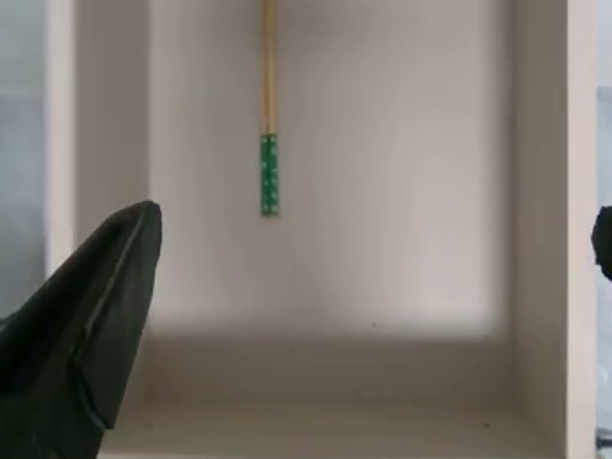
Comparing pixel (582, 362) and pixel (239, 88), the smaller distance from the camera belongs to pixel (582, 362).
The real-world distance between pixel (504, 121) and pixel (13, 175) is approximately 747 millimetres.
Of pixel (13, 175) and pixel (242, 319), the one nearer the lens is pixel (242, 319).
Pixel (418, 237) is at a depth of 506 millimetres.
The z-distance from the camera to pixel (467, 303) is 502 millimetres.
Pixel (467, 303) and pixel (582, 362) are 144 millimetres apart.
